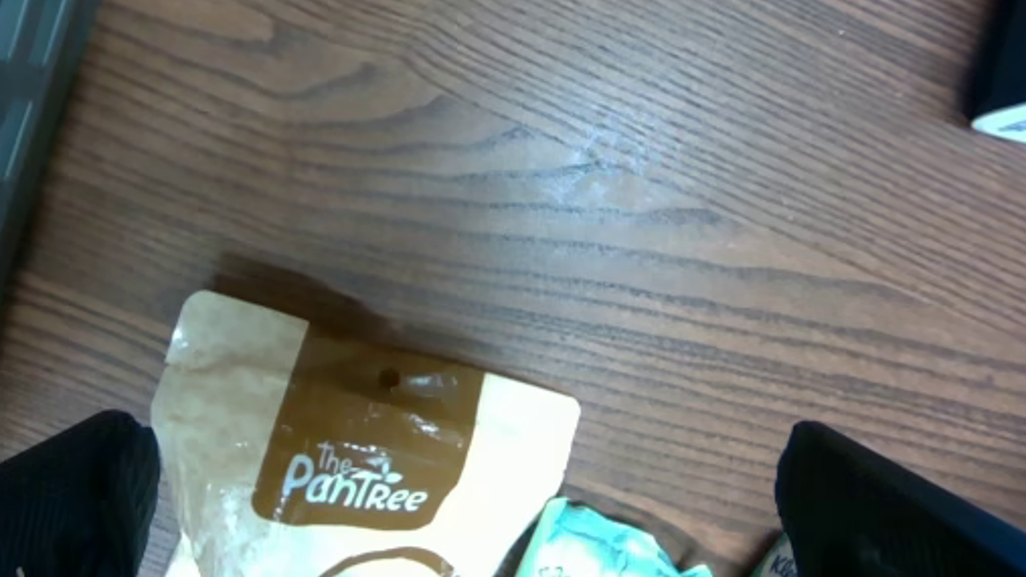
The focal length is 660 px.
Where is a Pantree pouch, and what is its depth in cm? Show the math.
Location: (365, 458)
Edges: (152, 420), (523, 527)
Apparent span = √((523 − 152)² + (527 − 420)²) = 386 px
Physical span ≈ 14.2 cm
Depth = focal length × physical span ÷ apparent span = 660 × 14.2 ÷ 386 = 24.3 cm
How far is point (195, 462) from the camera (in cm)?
22.1
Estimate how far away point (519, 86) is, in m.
0.25
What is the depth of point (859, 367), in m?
0.27
